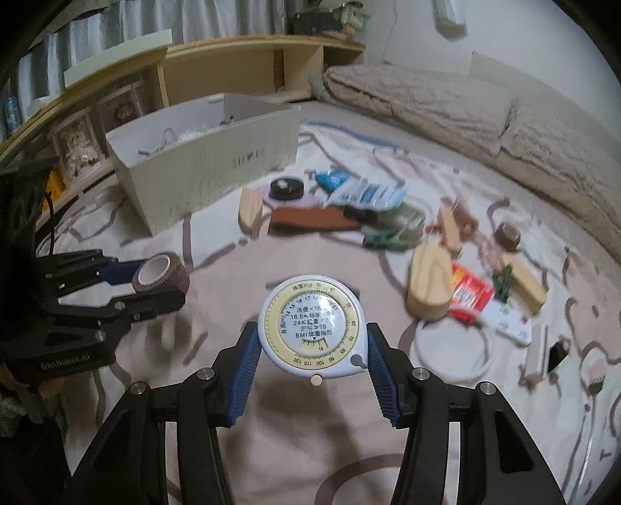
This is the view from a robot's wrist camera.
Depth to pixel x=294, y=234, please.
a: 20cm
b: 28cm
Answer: b: 28cm
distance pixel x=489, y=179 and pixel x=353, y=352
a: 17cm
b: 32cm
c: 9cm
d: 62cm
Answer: d: 62cm
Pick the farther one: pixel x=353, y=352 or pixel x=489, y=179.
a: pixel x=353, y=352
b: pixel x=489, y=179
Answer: b: pixel x=489, y=179
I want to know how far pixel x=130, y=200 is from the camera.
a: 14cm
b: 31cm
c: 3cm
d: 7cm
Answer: b: 31cm
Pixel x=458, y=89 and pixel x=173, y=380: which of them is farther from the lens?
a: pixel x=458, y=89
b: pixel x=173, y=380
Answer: a: pixel x=458, y=89
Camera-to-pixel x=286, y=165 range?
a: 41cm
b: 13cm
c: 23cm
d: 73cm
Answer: a: 41cm
